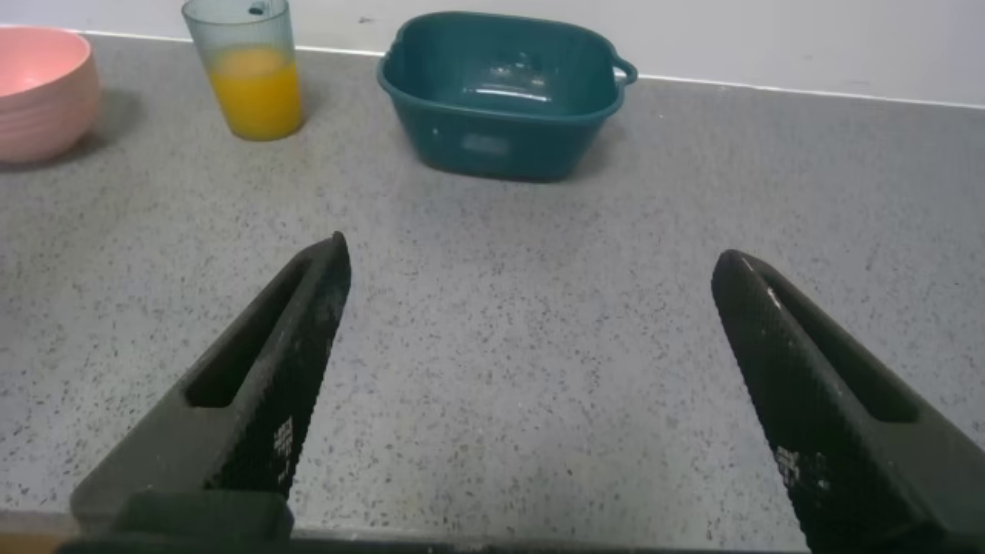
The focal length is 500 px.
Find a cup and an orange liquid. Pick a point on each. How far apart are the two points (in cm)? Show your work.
Cup: pixel (240, 28), depth ≈ 40.5 cm
Orange liquid: pixel (251, 71), depth ≈ 42.7 cm
Difference across the image ≈ 2.6 cm
Depth difference = 42.7 - 40.5 = 2.2 cm
Total distance = √(difference across the image² + depth difference²) = √(2.6² + 2.2²) = 3.4 cm
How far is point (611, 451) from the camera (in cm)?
28.0
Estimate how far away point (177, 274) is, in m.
0.351
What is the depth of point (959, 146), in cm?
55.6
